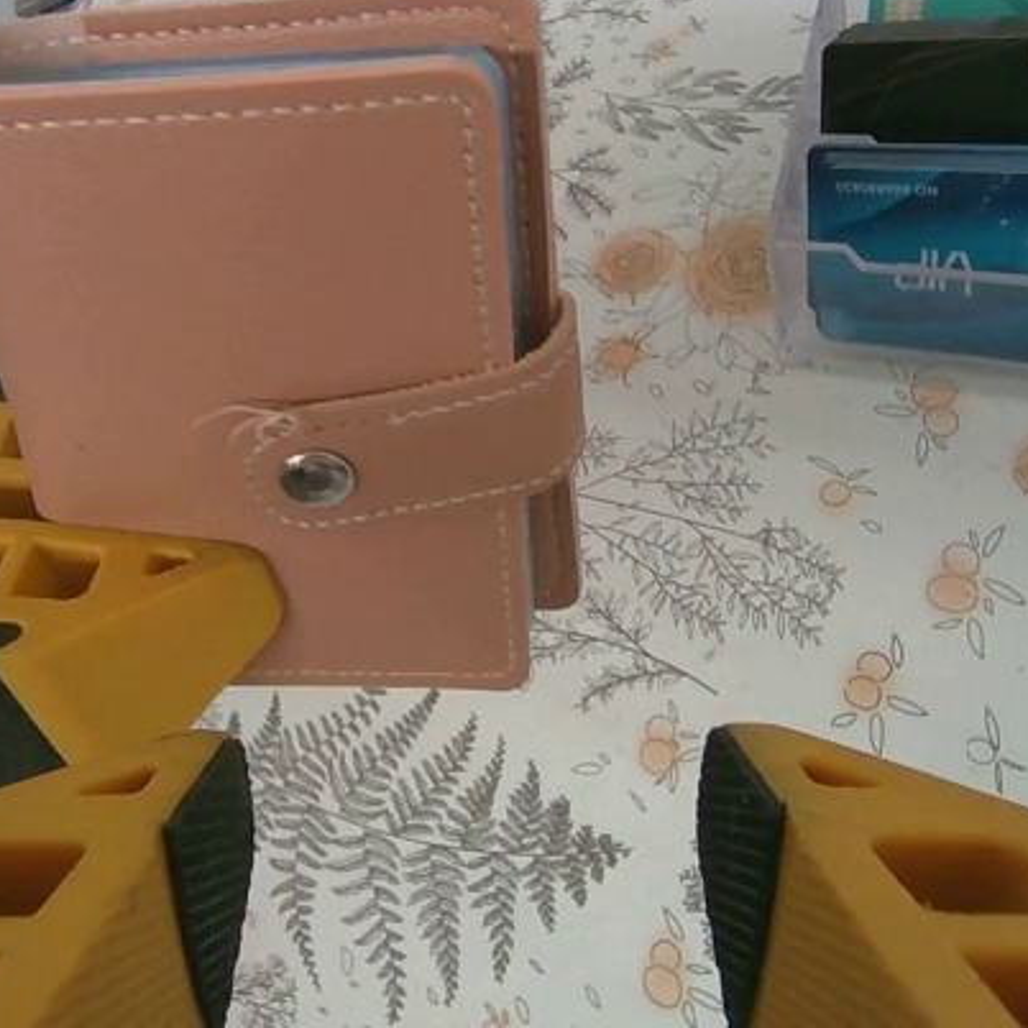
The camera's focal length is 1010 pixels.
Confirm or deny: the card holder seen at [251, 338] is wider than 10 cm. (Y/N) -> N
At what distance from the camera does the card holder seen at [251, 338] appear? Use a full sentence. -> The depth of the card holder seen at [251, 338] is 12.5 cm.
